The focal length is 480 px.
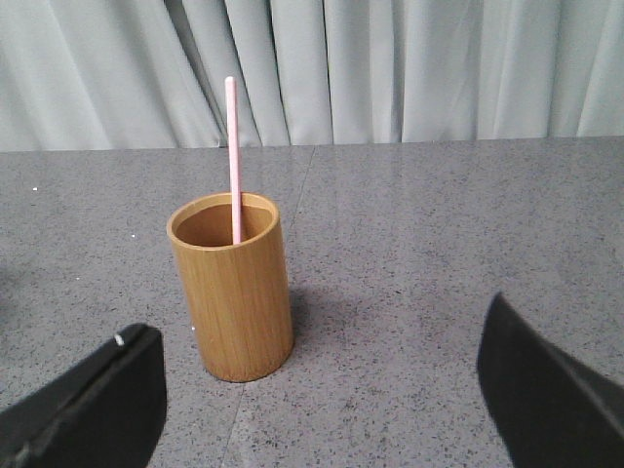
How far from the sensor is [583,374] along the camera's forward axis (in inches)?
3.29

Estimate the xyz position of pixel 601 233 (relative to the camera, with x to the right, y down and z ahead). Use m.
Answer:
(0.310, 0.011, 0.514)

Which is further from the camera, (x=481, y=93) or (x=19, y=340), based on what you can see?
(x=481, y=93)

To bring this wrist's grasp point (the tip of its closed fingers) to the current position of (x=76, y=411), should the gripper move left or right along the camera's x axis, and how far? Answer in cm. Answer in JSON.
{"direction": "left", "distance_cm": 4.1}

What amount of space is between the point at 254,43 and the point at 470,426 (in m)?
0.580

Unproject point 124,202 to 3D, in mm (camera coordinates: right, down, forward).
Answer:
(-255, -28, 666)

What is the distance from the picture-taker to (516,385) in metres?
0.097

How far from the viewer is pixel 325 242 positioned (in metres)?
0.543

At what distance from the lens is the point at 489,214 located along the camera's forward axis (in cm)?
56.3

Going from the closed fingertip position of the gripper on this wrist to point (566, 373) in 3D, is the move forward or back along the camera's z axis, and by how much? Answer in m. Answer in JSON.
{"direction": "back", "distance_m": 0.033}

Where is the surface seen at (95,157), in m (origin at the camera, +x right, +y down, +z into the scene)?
(-0.359, -0.110, 0.811)

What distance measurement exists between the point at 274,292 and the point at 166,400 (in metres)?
0.237

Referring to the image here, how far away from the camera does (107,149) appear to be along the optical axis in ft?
2.748

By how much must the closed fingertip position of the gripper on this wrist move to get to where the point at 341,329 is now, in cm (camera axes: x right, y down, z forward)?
(2.6, 6.2, 30.9)

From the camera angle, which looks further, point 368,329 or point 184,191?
point 184,191

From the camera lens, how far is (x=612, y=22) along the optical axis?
62.9 cm

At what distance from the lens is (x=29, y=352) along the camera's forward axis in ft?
1.425

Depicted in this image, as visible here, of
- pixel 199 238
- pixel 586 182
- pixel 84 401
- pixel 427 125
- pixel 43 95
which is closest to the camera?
pixel 84 401

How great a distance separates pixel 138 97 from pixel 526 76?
0.588 meters

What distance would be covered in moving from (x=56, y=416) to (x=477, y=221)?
0.531 m

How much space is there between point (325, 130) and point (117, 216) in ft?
1.105

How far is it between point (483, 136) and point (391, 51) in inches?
7.63

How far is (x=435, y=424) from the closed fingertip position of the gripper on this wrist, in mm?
264

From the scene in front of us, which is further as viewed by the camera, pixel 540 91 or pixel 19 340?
pixel 540 91

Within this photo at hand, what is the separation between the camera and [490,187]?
61.6cm

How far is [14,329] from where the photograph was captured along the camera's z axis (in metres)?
0.463

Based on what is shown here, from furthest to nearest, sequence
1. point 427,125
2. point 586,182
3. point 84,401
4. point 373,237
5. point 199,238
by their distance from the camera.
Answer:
1. point 427,125
2. point 586,182
3. point 373,237
4. point 199,238
5. point 84,401
